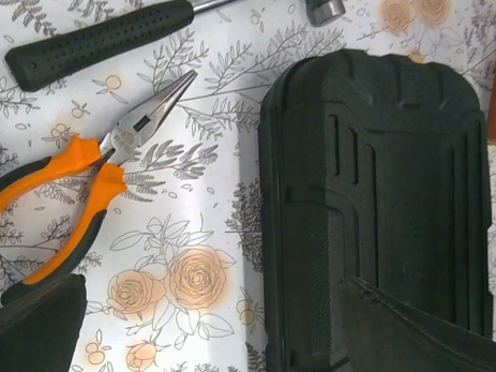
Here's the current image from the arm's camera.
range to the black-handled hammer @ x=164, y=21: 235 mm.
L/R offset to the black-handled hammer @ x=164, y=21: Left by 27 mm.
